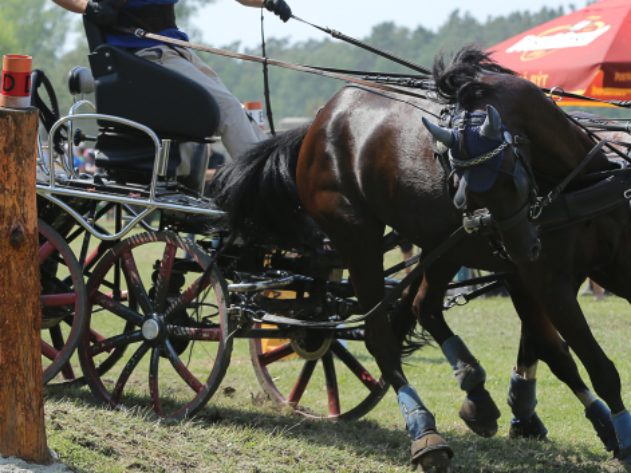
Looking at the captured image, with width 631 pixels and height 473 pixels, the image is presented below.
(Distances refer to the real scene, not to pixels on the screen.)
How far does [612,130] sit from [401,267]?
5.68 feet

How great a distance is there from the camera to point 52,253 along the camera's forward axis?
453 inches

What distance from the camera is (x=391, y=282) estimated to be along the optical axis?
11977 millimetres

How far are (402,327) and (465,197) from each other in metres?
3.38

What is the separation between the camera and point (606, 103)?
34.3 feet

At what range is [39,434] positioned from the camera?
8363mm

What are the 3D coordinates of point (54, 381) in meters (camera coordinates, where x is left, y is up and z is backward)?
(1.64, -0.91, -12.75)

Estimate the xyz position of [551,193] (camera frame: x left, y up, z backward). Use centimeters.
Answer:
(-101, 18, -876)

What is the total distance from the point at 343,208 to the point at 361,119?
482 millimetres

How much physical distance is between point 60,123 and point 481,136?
340cm

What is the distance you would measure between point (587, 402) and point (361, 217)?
155 centimetres

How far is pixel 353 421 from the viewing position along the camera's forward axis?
12179 mm

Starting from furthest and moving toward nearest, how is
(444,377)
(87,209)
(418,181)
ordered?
(444,377)
(87,209)
(418,181)

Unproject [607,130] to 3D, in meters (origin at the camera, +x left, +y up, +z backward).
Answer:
(-1.46, 0.53, -10.18)

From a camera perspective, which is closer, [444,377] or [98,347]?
[98,347]

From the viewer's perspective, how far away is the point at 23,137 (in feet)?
27.0

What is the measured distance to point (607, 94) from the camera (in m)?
21.5

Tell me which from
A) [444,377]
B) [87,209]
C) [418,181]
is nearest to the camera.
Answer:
[418,181]

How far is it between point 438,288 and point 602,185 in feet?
8.53

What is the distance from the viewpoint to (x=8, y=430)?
325 inches

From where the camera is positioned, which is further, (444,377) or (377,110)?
(444,377)

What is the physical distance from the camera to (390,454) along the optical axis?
10439 millimetres
